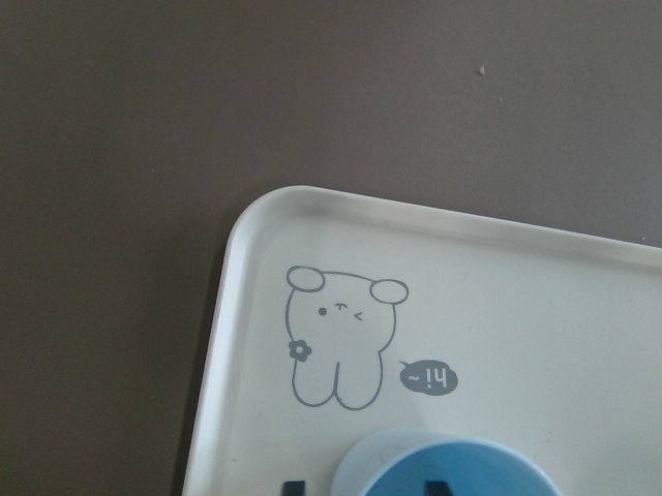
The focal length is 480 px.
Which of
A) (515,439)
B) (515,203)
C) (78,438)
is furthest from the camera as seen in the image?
(515,203)

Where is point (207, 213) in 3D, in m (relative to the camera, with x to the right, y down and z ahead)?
(-0.060, -0.018, 0.232)

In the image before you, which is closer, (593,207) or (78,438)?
(78,438)

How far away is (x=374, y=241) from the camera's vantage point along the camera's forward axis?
0.240m

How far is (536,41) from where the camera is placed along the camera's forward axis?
0.278m

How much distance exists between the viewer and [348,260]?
0.774ft

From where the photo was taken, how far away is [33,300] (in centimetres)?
21.3

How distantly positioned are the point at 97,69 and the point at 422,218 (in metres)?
0.177

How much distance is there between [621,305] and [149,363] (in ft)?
0.779

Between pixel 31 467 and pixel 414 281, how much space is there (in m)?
0.187

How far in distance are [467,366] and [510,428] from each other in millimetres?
36

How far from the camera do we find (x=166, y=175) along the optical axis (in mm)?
232

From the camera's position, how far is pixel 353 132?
251 mm

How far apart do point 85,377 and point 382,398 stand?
133mm

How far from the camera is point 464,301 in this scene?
0.241 m

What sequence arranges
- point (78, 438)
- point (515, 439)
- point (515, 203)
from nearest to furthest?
point (78, 438) < point (515, 439) < point (515, 203)

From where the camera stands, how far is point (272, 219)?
232 mm

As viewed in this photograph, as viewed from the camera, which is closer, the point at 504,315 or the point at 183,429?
the point at 183,429

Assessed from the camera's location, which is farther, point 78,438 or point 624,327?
point 624,327

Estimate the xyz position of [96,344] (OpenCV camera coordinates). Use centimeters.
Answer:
(-10.4, 4.2, 21.3)

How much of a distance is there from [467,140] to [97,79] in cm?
19.1

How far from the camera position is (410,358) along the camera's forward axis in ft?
0.758

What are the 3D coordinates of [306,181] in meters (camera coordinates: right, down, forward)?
(-0.012, -0.035, 0.242)
